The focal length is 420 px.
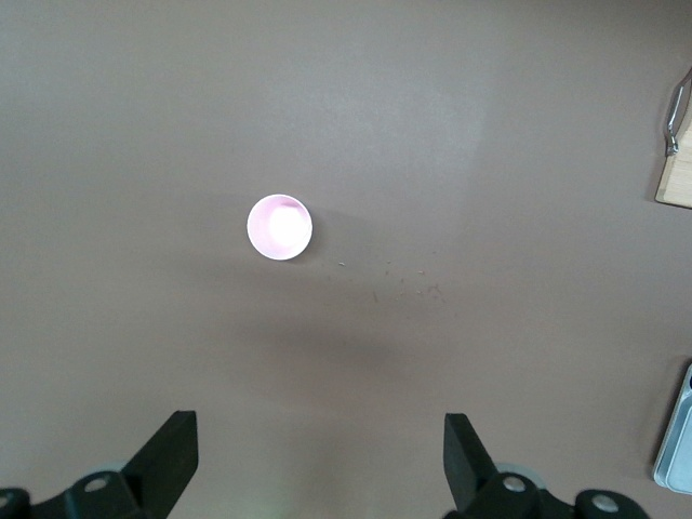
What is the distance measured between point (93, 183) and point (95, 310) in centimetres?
18.1

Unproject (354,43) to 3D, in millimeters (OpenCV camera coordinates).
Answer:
(6, -280, 530)

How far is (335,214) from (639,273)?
0.430 metres

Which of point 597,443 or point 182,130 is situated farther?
point 597,443

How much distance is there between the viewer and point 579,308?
1.932 feet

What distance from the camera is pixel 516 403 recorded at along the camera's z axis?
2.020ft

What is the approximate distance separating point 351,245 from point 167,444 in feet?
1.520

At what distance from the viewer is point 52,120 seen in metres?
0.551

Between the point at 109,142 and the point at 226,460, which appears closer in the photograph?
the point at 109,142

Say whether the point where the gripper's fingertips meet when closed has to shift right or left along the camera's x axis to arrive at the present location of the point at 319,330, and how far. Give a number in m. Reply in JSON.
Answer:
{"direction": "left", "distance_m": 0.032}

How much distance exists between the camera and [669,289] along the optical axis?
1.910 feet

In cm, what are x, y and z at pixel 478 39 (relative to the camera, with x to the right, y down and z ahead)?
(16.3, -28.5, 52.7)

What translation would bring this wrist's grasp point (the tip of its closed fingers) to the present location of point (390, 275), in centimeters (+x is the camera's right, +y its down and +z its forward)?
(6.8, -4.7, 42.0)

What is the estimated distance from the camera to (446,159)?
55.5 cm

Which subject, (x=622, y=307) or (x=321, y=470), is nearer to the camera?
(x=622, y=307)

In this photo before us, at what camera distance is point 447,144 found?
55.1 centimetres

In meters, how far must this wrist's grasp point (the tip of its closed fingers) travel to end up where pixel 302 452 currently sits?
0.525

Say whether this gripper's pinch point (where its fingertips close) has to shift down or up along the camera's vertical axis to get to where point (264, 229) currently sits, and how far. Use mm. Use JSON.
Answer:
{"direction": "up", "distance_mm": 108}

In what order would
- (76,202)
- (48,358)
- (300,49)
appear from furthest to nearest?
(48,358) > (76,202) > (300,49)

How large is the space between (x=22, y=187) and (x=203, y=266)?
0.267 meters

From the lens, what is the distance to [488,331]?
597 mm

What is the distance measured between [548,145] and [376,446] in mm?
492

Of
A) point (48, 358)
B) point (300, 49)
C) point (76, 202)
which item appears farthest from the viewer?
point (48, 358)

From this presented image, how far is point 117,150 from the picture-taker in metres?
0.558

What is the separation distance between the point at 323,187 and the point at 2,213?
44.6 centimetres

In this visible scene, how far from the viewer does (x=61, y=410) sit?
62.8cm

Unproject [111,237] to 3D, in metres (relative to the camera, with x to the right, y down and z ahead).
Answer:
(-0.330, -0.037, 0.579)
